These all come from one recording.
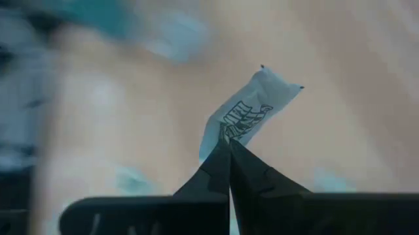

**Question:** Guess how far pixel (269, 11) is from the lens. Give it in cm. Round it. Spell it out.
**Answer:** Thirty-one centimetres

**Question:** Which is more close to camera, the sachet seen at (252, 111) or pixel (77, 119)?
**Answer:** The sachet seen at (252, 111)

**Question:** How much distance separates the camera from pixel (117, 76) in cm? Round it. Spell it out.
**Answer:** Forty centimetres

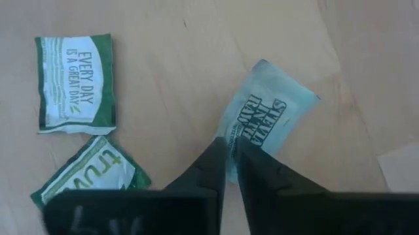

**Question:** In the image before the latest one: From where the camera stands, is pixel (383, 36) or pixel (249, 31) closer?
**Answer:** Pixel (383, 36)

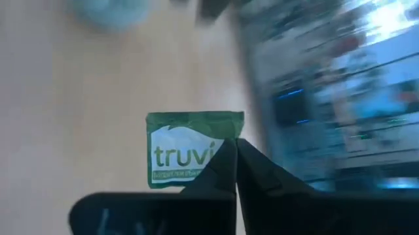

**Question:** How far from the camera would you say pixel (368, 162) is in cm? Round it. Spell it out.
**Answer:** Two hundred forty-four centimetres

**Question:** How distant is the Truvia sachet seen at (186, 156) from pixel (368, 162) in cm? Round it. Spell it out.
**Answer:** Three hundred four centimetres

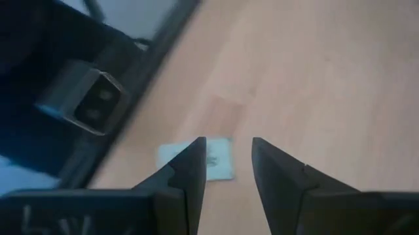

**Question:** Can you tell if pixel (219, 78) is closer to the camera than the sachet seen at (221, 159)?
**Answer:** No

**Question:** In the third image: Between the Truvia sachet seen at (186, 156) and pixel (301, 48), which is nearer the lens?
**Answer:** The Truvia sachet seen at (186, 156)

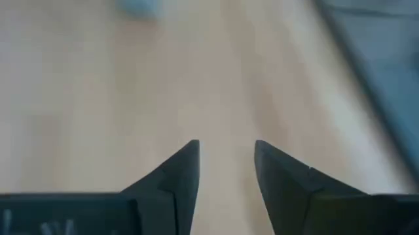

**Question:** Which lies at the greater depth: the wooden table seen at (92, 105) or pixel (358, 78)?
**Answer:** Pixel (358, 78)

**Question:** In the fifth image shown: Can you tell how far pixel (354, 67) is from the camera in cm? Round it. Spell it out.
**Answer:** Forty-one centimetres

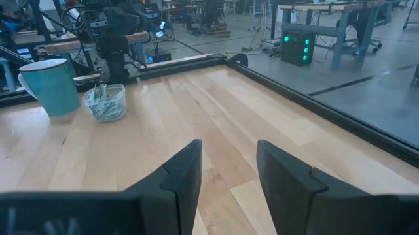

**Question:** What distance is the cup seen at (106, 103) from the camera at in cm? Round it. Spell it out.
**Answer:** Forty-four centimetres

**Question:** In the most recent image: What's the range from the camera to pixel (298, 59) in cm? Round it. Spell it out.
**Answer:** Three hundred fifty-seven centimetres

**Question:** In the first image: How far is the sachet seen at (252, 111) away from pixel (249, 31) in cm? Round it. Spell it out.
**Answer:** Twenty-three centimetres

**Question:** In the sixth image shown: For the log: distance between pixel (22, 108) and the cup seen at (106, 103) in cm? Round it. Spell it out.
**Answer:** Thirty-four centimetres

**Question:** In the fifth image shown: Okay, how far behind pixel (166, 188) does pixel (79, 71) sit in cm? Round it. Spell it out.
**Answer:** Twenty-one centimetres

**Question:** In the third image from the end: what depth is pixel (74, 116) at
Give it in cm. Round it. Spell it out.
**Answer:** Fifteen centimetres

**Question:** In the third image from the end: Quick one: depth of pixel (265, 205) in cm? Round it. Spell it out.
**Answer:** Nine centimetres

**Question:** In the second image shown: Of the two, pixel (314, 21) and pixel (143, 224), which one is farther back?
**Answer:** Pixel (314, 21)

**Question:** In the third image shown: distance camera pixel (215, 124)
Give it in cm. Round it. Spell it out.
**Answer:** Eleven centimetres

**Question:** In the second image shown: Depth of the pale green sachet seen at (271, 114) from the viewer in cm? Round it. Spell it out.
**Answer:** Ten centimetres

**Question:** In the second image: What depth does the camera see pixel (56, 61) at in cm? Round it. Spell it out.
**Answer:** Eleven centimetres

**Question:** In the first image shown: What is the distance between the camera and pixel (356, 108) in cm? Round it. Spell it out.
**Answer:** Twenty-one centimetres

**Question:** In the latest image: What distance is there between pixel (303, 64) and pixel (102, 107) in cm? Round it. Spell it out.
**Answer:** Three hundred sixty-nine centimetres

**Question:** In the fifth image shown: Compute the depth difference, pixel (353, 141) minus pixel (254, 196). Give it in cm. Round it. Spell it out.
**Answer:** Eight centimetres

